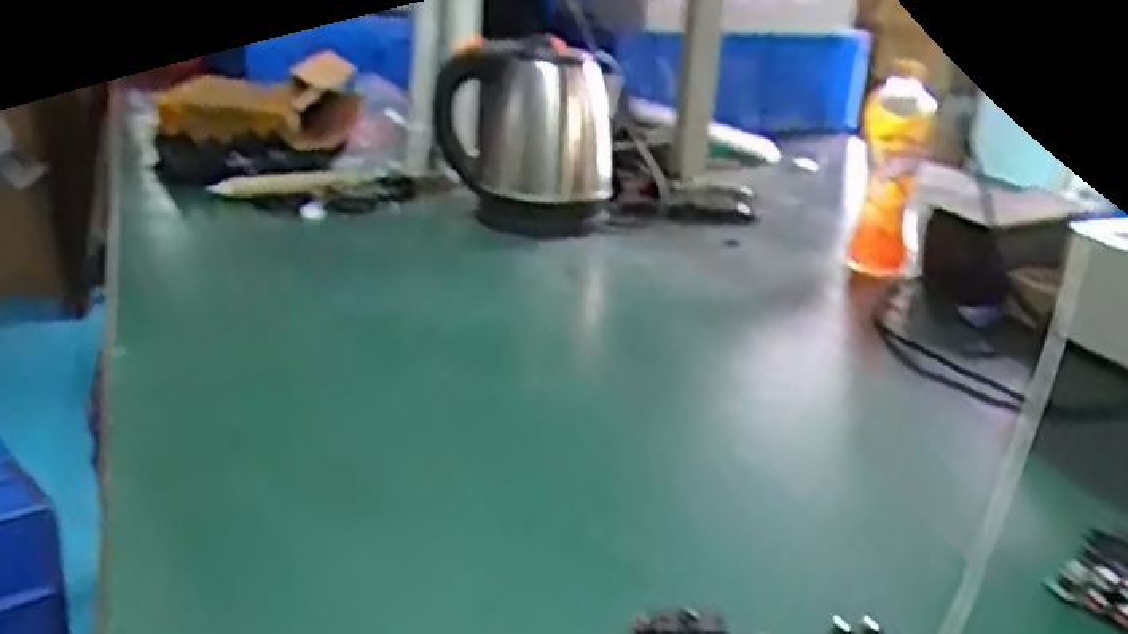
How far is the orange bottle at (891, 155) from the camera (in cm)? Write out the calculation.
Edges: (910, 58), (864, 274)
Actual size ≈ 22.6 cm
Size in pixels = √((910 - 864)² + (274 - 58)²) = 221 px
Focal length ≈ 1080 px
Depth = focal length · actual size / size in pixels = 1080 · 22.6 / 221 = 110.4 cm
